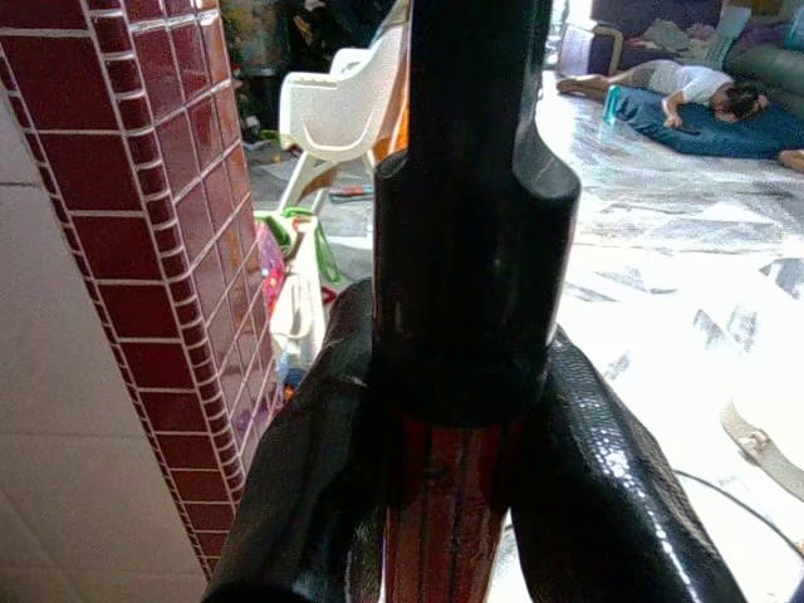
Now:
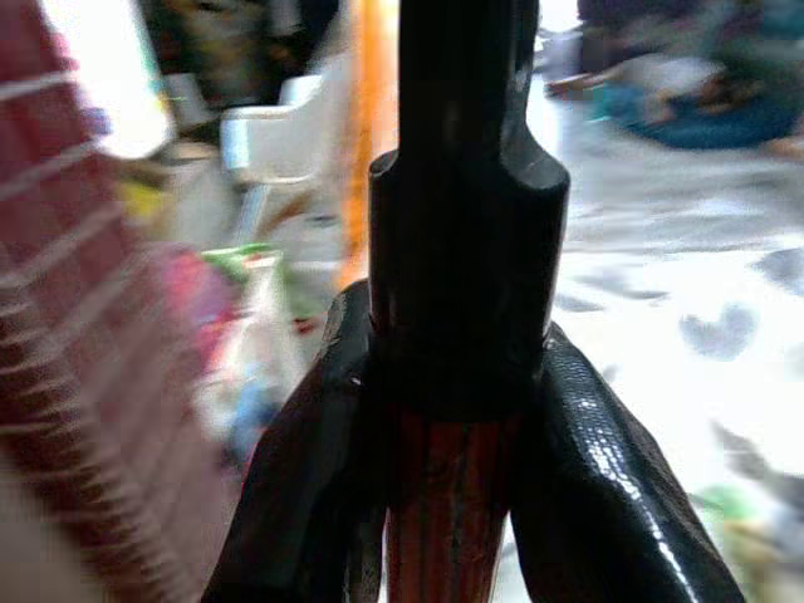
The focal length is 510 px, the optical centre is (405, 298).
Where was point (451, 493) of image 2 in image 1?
on the gripper
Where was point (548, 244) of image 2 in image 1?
on the gripper
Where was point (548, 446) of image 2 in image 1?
on the gripper
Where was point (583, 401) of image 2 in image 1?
on the gripper
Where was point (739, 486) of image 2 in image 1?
[746, 473]
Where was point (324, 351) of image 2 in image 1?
on the gripper
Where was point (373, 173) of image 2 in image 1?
on the gripper
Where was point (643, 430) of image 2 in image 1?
on the gripper
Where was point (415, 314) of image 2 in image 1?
on the gripper
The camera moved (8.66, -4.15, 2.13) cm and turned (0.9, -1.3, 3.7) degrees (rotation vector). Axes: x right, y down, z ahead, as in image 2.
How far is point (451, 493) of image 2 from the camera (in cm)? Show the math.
In image 1: it moves with the camera, so can't triangulate
Depth ≈ 7.2 cm
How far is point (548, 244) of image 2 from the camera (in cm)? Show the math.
In image 1: it moves with the camera, so can't triangulate
Depth ≈ 5.6 cm
